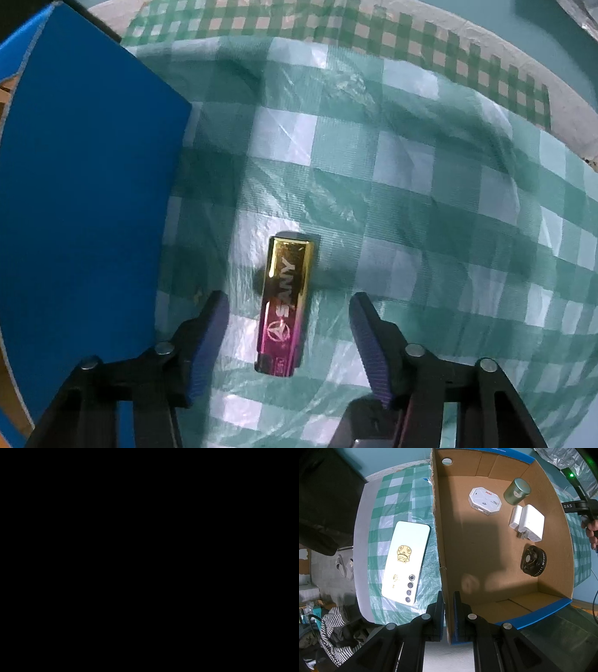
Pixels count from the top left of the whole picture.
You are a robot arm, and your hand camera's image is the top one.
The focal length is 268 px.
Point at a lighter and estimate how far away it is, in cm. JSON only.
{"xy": [286, 303], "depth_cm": 13.1}
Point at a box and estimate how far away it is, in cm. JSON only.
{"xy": [81, 219], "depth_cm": 8.0}
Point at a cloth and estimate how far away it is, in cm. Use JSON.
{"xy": [427, 211], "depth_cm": 13.2}
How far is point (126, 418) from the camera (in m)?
0.112
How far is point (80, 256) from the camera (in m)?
0.082
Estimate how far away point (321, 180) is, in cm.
13.7
